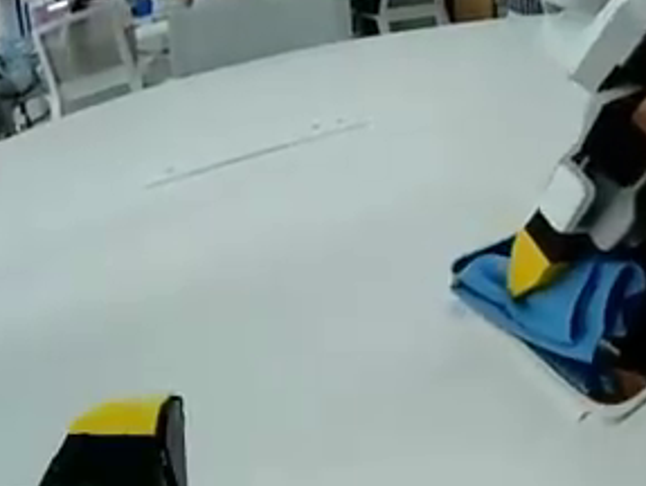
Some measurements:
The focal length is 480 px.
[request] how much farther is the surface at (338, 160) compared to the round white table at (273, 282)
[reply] 17.7 centimetres
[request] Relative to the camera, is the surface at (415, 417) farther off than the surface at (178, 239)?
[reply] No
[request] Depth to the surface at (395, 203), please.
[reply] 45.0 centimetres
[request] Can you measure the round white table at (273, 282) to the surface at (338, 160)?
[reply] 22.6 centimetres
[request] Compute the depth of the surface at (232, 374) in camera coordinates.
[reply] 31.0 centimetres
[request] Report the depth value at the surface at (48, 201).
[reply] 67.9 centimetres
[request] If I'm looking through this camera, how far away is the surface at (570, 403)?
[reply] 22.7 centimetres
